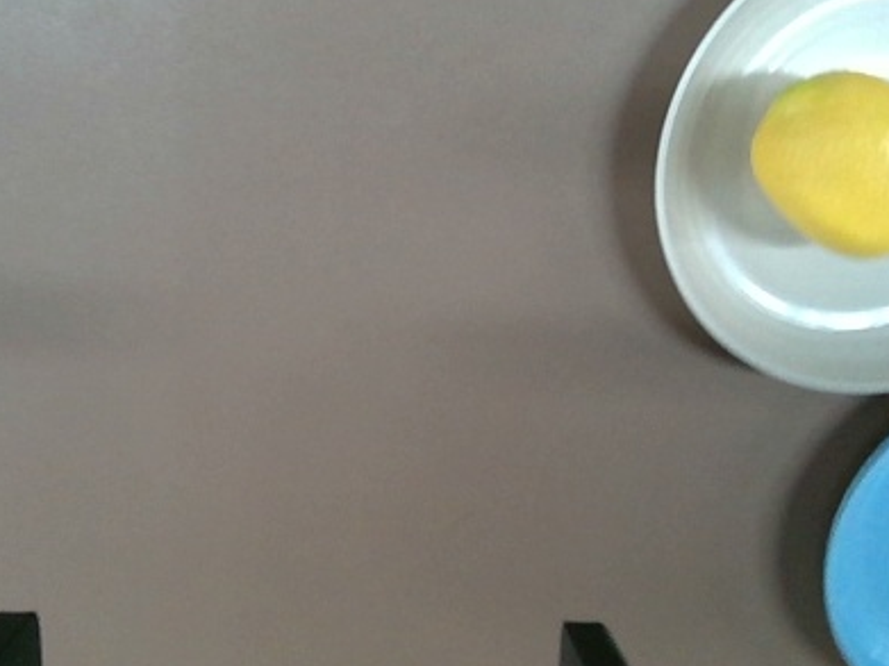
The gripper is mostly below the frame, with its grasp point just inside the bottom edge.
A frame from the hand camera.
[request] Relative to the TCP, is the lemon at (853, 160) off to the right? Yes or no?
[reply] yes
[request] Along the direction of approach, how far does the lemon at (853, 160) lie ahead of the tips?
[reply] 6.5 in
